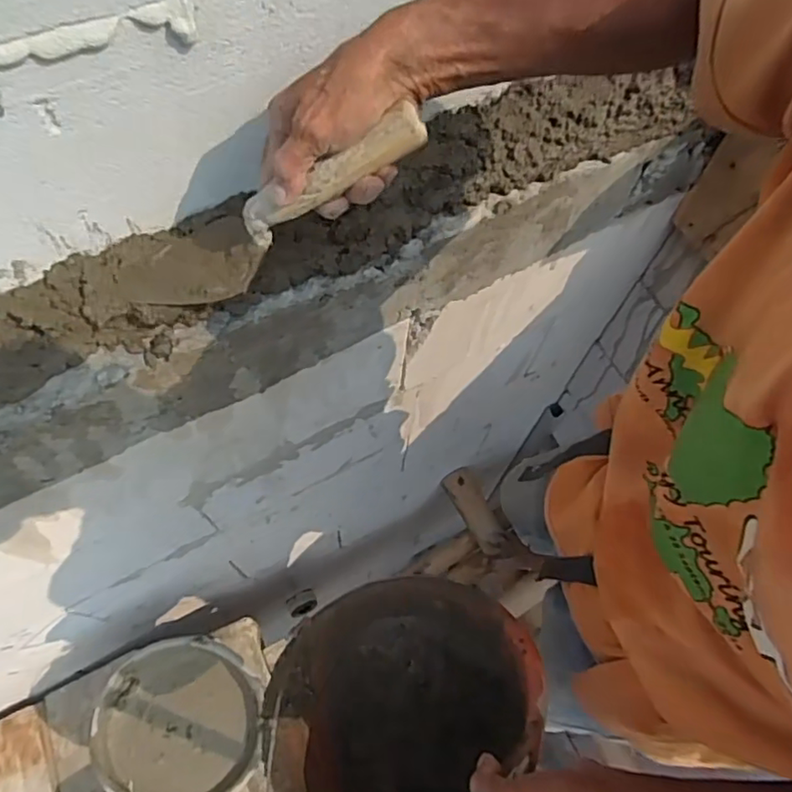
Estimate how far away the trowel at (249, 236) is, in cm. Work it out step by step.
Endpoints: (130, 301), (426, 127)
Physical span: about 25.9 cm
Span in the image = sqrt((426 - 130)^2 + (301 - 127)^2) = 343 px
Focal length: about 590 px
Depth = focal length * physical span / span in the image = 590 * 25.9 / 343 = 44.6 cm
